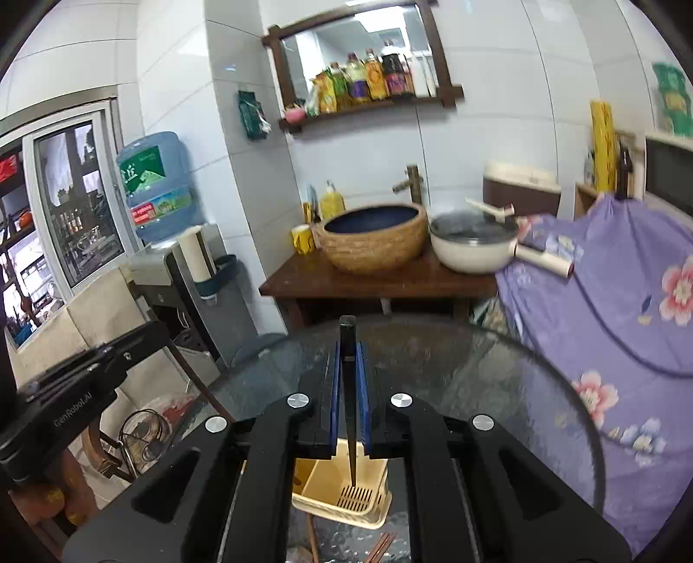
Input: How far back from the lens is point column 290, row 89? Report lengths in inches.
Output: 37.5 in
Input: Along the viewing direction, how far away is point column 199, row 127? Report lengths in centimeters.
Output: 75.0 cm
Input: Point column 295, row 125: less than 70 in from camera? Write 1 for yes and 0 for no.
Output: 1
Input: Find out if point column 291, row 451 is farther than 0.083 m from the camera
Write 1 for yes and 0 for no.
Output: 0
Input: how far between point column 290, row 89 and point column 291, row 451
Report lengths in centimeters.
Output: 128.3 cm
